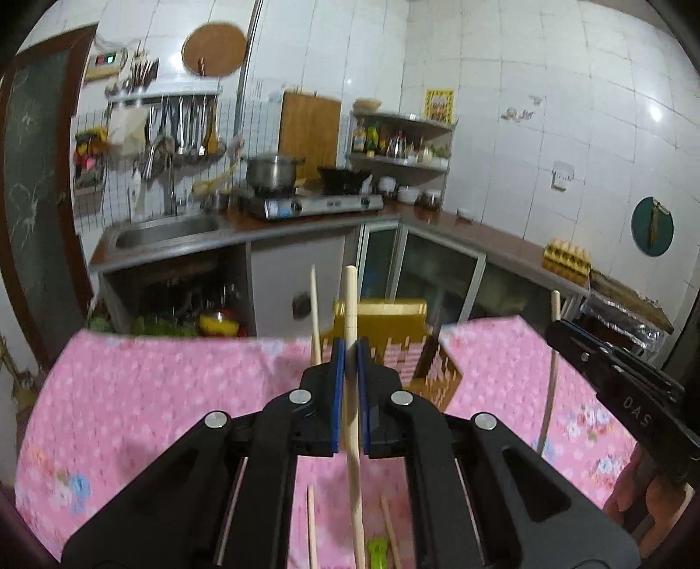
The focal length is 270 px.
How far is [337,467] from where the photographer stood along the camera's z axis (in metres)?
0.26

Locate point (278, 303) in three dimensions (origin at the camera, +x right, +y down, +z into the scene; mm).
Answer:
(-334, 112, 1230)

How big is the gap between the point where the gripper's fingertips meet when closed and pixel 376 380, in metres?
0.04

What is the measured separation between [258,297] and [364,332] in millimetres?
929

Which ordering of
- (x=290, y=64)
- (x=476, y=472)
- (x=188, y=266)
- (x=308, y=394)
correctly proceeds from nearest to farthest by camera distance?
(x=476, y=472) < (x=308, y=394) < (x=188, y=266) < (x=290, y=64)

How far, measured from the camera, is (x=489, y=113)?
4.576 ft

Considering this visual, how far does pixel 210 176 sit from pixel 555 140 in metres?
2.01

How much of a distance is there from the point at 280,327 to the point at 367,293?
56.2 centimetres

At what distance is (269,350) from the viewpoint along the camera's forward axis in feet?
1.36

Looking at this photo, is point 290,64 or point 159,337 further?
point 290,64

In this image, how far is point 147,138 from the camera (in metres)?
0.87

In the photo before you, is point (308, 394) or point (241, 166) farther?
point (241, 166)

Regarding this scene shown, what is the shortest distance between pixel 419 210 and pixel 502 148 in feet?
2.42

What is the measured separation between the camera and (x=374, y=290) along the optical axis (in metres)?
1.64

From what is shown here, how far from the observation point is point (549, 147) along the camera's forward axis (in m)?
1.17

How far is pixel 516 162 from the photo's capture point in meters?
1.38

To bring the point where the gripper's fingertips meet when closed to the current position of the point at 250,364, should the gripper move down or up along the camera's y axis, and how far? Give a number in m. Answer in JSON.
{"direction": "down", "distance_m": 0.096}

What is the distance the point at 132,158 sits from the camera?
0.87 meters

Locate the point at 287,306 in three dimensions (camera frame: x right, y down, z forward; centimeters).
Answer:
(-30.0, 13.1, 128.4)

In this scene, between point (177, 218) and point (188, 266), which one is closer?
point (188, 266)

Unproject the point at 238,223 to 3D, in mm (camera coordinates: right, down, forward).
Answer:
(-454, -225, 1022)

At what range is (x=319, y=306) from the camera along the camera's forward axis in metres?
1.45

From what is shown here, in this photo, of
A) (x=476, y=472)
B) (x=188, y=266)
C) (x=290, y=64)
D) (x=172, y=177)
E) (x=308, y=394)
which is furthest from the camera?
(x=290, y=64)

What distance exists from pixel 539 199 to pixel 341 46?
164.2 cm

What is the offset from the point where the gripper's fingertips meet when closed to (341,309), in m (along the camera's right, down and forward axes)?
(-0.008, -0.004, 0.141)

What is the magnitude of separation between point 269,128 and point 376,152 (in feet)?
2.48

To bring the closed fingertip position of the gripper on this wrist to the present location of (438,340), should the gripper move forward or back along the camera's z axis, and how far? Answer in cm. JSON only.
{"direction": "forward", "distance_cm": 17.1}
